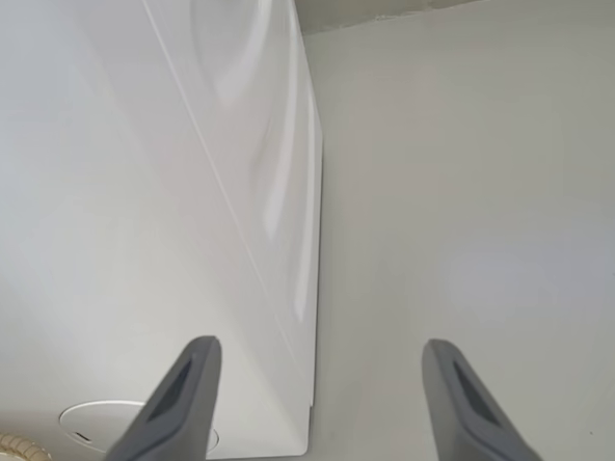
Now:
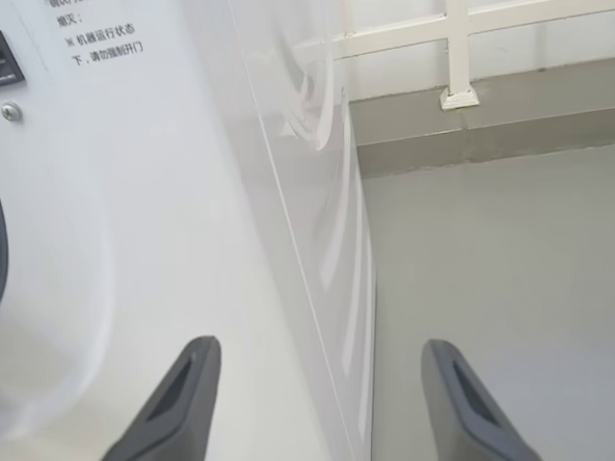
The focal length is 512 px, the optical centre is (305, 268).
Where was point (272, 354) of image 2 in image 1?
[120, 182]
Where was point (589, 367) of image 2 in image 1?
[567, 227]
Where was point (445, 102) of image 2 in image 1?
out of view
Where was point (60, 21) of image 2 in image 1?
out of view
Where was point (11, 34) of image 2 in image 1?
out of view
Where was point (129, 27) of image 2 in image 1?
out of view
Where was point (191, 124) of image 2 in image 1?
out of view
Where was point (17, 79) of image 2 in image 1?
out of view
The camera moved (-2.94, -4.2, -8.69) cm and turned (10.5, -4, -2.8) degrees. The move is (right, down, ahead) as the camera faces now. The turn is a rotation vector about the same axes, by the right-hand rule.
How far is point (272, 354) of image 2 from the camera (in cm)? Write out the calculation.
In image 1: (120, 182)
Lens distortion: small
Corrected for the turn = (120, 182) rotated by (-10.5, 4, 2.8) degrees = (164, 270)
Shift in x = 164 - 272 = -108 px
Pixels from centre = 164 - 305 = -141 px
Depth = (focal length * move right - pixels from centre * move ahead) / shift = (512 * (-2.94) - (-141) * (-8.69)) / (-108) = (-1505.28 - 1225.29) / (-108) = -2730.57 / (-108) = 25.3 cm
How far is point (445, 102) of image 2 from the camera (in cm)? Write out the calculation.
In image 1: out of view, so can't triangulate
Estimated depth ~ 82.3 cm
